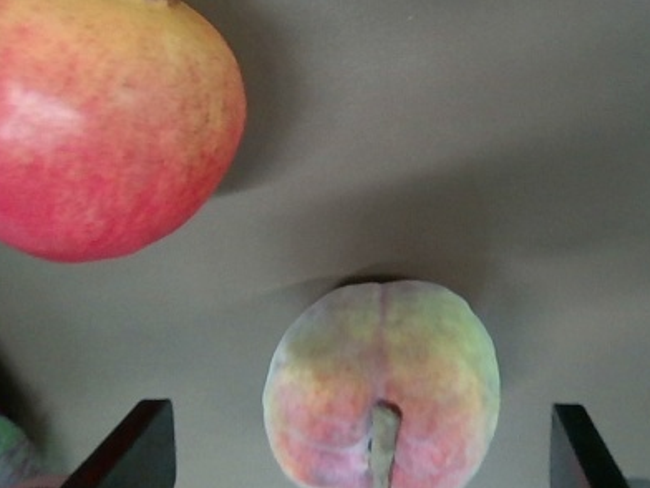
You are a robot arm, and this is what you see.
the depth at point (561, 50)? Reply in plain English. In camera coordinates, point (561, 50) has a depth of 7.6 in.
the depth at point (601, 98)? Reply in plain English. In camera coordinates, point (601, 98) has a depth of 7.8 in.
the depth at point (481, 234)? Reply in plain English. In camera coordinates, point (481, 234) has a depth of 9.0 in.
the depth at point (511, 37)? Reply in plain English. In camera coordinates, point (511, 37) has a depth of 7.5 in.
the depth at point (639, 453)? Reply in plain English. In camera coordinates, point (639, 453) has a depth of 10.9 in.
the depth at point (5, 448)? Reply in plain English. In camera coordinates, point (5, 448) has a depth of 10.6 in.
